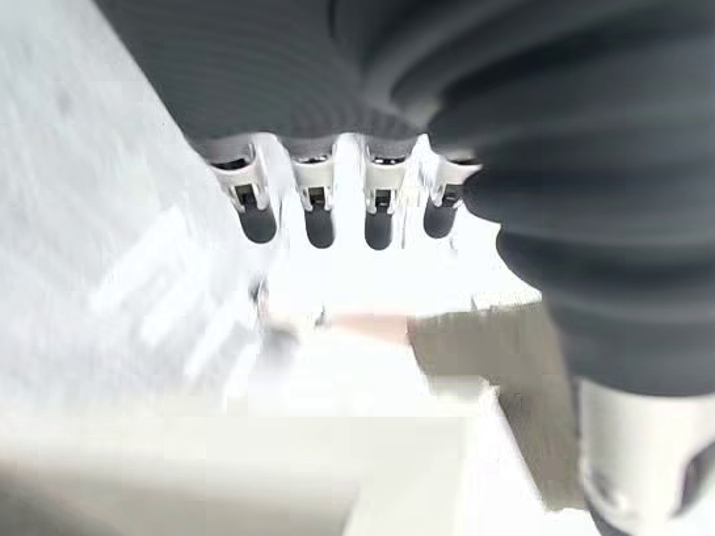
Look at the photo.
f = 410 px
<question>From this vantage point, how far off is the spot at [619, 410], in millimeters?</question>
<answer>Around 77 mm.</answer>
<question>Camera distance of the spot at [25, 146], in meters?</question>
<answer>Around 0.695 m.</answer>
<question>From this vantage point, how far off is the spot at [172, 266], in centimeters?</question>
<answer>Around 87.3 cm.</answer>
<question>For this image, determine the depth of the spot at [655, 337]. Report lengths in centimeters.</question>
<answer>Around 6.5 cm.</answer>
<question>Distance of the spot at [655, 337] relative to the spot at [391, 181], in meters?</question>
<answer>Around 0.111 m.</answer>
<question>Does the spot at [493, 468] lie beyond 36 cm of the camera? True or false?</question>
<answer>False.</answer>
